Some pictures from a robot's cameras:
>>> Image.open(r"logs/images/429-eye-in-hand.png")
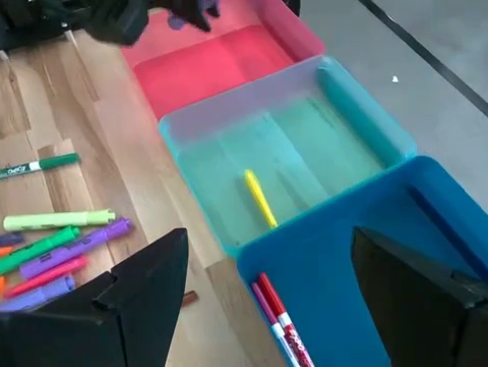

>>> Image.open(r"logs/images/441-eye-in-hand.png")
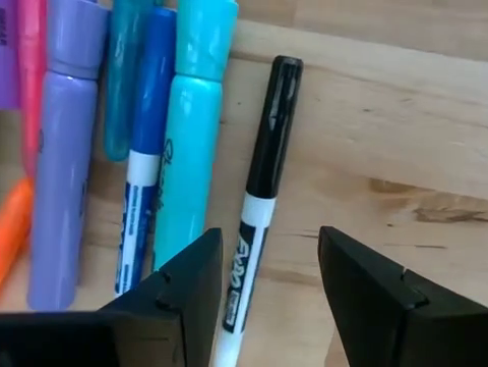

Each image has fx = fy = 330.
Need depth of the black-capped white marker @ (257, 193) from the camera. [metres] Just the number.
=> 0.117
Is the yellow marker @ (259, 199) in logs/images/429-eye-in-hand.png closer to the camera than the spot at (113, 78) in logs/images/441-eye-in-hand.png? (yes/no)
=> No
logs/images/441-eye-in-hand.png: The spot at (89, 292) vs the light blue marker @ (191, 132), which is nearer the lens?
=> light blue marker @ (191, 132)
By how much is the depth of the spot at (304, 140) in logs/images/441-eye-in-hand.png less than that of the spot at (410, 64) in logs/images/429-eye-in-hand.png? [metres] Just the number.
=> 1.733
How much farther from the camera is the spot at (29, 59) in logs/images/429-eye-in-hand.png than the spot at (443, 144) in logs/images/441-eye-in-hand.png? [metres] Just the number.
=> 0.410
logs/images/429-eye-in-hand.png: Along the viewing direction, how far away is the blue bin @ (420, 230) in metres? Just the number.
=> 0.393
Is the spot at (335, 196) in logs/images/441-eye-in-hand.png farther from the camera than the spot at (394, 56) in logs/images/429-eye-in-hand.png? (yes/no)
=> No
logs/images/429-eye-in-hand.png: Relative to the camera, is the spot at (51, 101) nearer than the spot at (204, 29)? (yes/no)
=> No
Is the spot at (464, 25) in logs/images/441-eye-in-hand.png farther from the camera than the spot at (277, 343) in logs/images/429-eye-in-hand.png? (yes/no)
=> No
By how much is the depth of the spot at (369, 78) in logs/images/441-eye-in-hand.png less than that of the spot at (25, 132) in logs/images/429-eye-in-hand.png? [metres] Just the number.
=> 0.344
